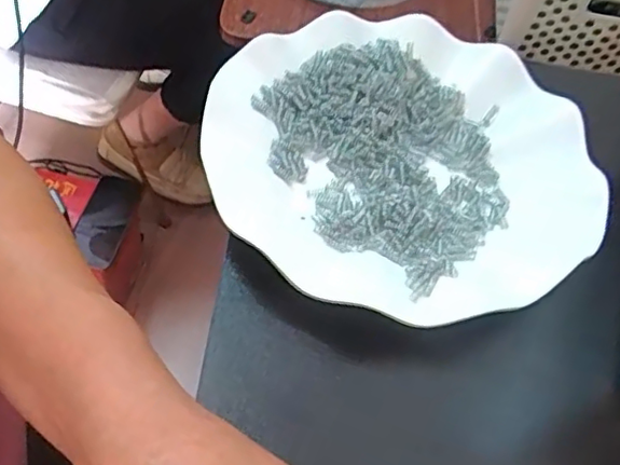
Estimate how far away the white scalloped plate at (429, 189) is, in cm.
31.8
